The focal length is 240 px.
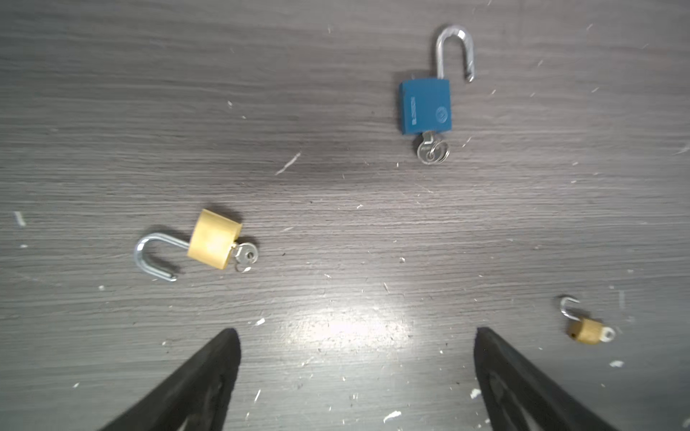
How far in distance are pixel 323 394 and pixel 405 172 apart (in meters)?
0.182

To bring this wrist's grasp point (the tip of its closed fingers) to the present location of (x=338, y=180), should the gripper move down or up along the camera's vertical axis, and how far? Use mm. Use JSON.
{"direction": "up", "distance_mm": 70}

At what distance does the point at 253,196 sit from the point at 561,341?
0.289 meters

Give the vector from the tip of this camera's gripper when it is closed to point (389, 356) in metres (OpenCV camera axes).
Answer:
(0.030, 0.067, 0.107)

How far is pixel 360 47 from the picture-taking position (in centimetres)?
18.0

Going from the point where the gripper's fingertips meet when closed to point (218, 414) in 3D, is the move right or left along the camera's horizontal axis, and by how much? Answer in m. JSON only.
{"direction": "left", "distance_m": 0.046}

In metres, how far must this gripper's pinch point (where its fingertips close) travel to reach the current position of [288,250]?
0.107

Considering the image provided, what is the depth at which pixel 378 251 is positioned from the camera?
0.634ft

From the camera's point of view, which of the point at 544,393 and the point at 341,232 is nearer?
the point at 544,393

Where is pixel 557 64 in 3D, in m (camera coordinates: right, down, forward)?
(0.165, -0.108, 0.196)

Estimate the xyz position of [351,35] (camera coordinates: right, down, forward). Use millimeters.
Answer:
(-2, -118, 179)

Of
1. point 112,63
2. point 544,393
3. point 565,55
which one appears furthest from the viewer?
point 565,55

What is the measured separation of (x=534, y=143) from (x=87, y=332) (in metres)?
0.371

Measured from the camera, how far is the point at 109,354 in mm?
180

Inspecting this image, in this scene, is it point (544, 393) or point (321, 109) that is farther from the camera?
point (321, 109)

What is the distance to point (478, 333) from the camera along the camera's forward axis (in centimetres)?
9.5

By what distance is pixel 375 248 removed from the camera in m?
0.193

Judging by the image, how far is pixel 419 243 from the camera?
7.72 inches

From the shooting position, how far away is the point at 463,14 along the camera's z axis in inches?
7.32

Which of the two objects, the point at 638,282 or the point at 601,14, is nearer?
the point at 601,14

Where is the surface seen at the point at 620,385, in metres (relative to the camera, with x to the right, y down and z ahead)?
(0.247, 0.158, 0.225)

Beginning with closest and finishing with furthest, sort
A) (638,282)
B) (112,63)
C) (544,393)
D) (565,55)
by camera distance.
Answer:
1. (544,393)
2. (112,63)
3. (565,55)
4. (638,282)

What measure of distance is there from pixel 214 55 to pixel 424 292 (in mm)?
232

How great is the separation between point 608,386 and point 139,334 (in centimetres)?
40.6

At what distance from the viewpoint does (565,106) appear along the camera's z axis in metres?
0.200

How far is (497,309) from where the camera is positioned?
20.7 cm

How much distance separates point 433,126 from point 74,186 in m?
0.258
